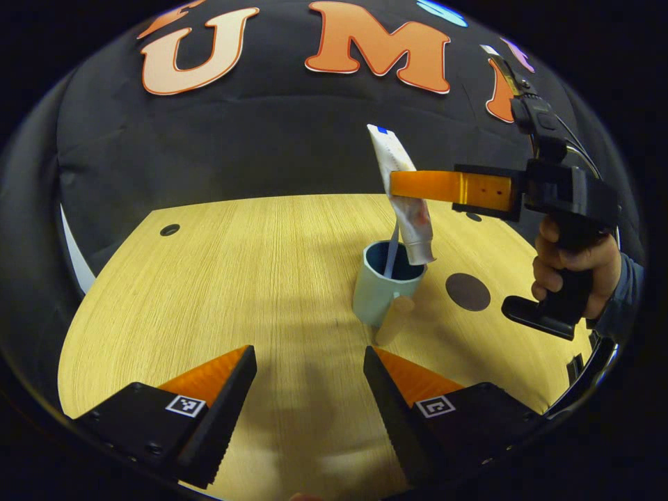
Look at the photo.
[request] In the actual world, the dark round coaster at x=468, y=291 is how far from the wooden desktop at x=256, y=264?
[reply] 386mm
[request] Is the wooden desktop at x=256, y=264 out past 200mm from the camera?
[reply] yep
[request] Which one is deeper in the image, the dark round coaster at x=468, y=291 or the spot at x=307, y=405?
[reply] the dark round coaster at x=468, y=291
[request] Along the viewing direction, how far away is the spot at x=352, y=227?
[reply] 495mm
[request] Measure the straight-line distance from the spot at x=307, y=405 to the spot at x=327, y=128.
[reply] 599mm
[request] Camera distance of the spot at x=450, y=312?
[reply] 302mm
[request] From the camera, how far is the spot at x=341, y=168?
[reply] 564mm
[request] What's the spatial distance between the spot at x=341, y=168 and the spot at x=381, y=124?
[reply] 180mm
